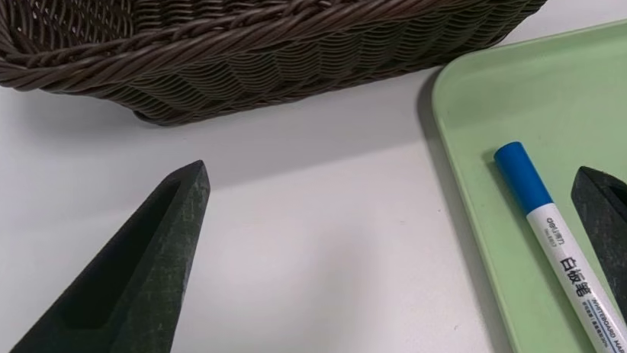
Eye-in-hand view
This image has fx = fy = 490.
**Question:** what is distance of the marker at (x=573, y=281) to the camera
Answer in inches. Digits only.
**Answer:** 8.6

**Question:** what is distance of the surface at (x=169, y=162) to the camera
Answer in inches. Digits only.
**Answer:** 11.8

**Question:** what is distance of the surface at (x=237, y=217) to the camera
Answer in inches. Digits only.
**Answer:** 10.9

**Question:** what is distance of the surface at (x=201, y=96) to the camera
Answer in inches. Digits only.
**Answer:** 10.9

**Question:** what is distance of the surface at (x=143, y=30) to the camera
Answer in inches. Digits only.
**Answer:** 12.9

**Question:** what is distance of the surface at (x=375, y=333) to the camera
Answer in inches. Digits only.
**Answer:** 9.3

